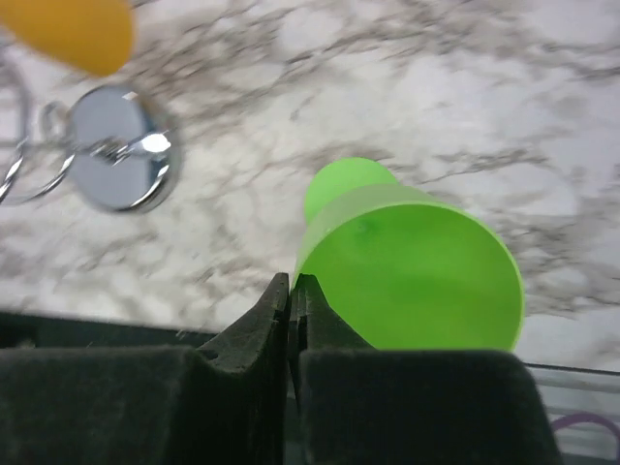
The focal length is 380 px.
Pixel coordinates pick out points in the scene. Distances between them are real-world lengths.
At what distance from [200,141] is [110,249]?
0.178m

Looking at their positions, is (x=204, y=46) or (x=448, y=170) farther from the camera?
(x=204, y=46)

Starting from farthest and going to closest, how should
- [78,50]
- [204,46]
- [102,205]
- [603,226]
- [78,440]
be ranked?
[102,205] > [204,46] > [603,226] > [78,50] > [78,440]

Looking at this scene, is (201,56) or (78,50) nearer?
(78,50)

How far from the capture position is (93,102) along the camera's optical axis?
42.1 cm

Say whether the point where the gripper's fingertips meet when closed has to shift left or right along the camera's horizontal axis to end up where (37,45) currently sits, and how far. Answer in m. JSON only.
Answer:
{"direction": "left", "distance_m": 0.203}

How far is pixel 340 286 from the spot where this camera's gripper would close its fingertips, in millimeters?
48

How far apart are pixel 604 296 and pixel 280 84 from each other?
0.384 meters

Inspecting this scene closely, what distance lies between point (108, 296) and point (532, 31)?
0.545 m

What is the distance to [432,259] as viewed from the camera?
18.0cm

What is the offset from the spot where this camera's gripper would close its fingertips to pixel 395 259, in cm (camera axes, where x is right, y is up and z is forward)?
(4.9, 0.6, 4.1)

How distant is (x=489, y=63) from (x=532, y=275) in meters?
0.209

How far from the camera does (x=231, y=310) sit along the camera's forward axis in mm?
445

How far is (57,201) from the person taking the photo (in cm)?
47.2

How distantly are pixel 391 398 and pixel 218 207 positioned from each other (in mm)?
415

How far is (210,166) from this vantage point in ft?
1.393

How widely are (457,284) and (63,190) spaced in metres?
0.483

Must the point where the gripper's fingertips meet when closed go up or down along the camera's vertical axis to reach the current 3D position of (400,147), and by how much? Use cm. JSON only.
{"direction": "up", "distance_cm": 10.5}

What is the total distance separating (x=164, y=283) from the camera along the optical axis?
18.02 inches

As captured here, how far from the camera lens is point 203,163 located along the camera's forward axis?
42.6 centimetres

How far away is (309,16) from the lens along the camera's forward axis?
0.381 m

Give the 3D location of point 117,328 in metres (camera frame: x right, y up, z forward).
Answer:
(-0.246, -0.120, 0.480)

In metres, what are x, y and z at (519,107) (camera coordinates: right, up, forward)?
(0.195, 0.120, 0.355)

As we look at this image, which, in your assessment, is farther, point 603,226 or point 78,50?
point 603,226

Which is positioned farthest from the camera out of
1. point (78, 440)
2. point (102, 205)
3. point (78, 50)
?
point (102, 205)

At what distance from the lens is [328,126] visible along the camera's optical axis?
1.288ft

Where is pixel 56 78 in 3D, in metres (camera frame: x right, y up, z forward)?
(-0.303, 0.185, 0.448)
